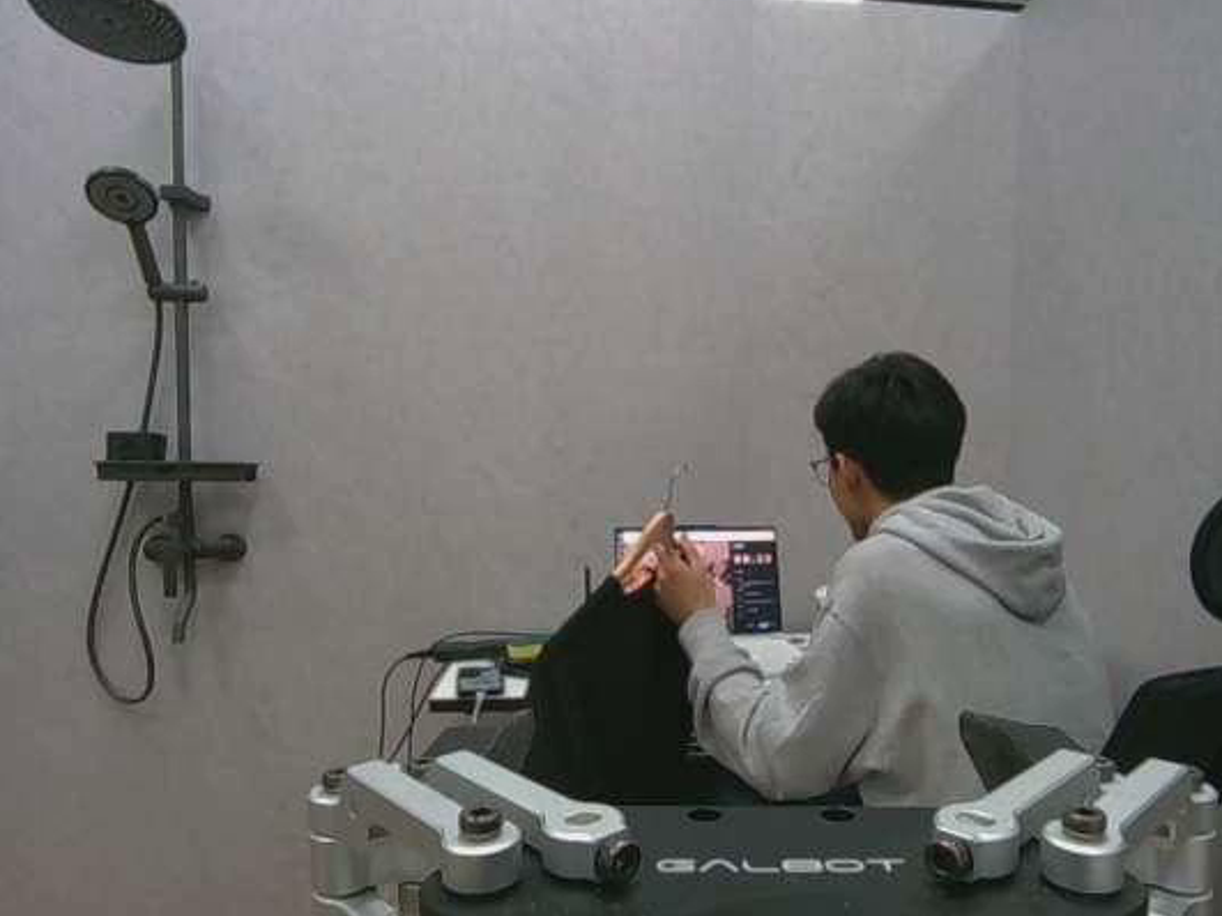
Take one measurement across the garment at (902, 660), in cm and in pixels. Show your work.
Physical size ≈ 50.2 cm
Edge pixels: (695, 729), (1074, 603)
Size in pixels = sqrt((1074 - 695)^2 + (729 - 603)^2) = 399 px
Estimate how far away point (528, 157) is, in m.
1.928
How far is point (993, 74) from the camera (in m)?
2.044
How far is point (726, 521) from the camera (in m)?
2.037
